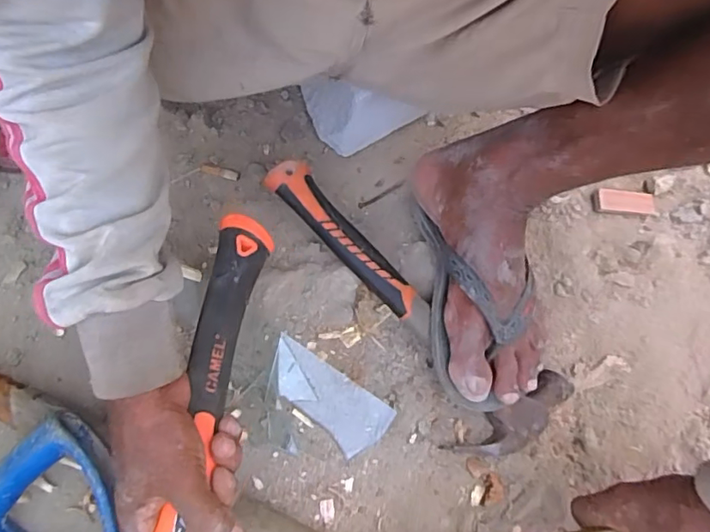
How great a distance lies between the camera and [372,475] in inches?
18.87

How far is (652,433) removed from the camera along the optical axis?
0.55 m

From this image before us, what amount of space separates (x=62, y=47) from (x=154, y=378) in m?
0.20

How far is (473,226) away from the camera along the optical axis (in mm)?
478

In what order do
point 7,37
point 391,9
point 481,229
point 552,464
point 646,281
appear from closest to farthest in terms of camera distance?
point 7,37 → point 391,9 → point 481,229 → point 552,464 → point 646,281

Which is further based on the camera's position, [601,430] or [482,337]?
[601,430]

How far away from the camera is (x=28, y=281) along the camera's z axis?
49.1 centimetres

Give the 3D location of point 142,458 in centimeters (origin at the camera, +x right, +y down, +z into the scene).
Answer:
(-13.0, 11.8, 31.2)

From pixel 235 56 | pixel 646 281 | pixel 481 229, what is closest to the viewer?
pixel 235 56

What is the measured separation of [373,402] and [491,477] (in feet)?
0.38

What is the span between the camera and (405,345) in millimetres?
530

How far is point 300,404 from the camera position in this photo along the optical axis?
0.49 meters

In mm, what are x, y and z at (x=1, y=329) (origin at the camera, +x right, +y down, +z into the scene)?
(-343, 62, 469)

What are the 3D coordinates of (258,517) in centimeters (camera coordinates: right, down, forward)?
(-7.7, 19.6, 41.4)

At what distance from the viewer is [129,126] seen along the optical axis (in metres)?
0.31

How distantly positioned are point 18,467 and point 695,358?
0.61 meters

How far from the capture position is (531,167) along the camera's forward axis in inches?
17.98

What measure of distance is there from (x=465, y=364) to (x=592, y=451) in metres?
0.16

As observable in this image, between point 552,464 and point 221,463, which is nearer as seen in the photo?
point 221,463

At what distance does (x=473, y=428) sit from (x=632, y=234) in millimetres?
276

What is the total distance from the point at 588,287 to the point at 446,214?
0.18 metres

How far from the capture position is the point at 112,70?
0.30 m

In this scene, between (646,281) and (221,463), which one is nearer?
(221,463)
